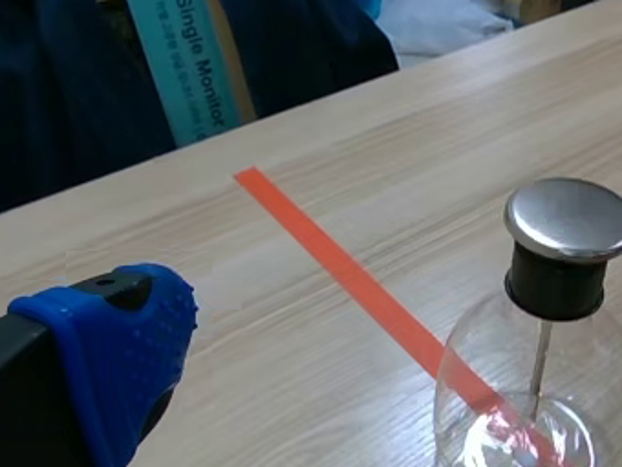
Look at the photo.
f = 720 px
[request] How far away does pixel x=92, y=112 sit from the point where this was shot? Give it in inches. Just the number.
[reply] 24.3
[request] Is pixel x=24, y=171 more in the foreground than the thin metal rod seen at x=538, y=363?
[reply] No.
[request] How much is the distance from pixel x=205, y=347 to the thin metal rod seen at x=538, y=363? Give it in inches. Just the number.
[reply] 8.5
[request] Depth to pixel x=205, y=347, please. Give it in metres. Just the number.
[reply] 0.434
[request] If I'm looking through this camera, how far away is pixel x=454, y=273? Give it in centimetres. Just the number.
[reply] 45.9
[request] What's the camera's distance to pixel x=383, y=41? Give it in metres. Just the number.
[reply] 0.798
